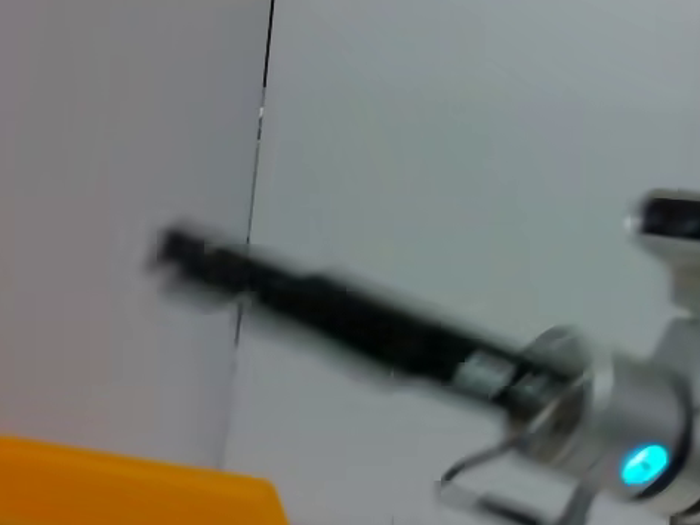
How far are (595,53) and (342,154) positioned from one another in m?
0.24

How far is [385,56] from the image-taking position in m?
0.81

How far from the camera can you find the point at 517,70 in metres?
0.78

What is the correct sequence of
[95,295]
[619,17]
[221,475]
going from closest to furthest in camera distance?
[221,475] → [95,295] → [619,17]

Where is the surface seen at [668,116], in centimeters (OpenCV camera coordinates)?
(26.2, -12.1, 73.9)

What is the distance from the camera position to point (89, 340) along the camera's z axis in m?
0.64

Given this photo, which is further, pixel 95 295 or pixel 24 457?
pixel 95 295

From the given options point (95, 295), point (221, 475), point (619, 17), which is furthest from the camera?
point (619, 17)

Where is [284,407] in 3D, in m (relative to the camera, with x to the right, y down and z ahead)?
(-0.060, 0.134, 0.833)

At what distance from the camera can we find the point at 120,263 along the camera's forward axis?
0.67 metres

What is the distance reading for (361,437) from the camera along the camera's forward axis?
809 millimetres

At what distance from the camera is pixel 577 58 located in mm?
762

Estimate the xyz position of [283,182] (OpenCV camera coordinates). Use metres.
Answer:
(-0.062, -0.074, 0.840)

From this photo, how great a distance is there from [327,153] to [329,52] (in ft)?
0.30

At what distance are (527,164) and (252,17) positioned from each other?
27.9cm

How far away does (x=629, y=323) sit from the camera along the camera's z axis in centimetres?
74.2

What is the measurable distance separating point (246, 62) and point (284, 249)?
0.17 meters

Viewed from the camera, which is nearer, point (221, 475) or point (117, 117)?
point (221, 475)

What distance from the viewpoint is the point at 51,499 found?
0.53 m

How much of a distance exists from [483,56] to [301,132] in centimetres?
17.9

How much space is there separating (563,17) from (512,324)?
0.27 m

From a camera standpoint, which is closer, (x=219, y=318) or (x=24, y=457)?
(x=24, y=457)

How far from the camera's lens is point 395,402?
80.0cm
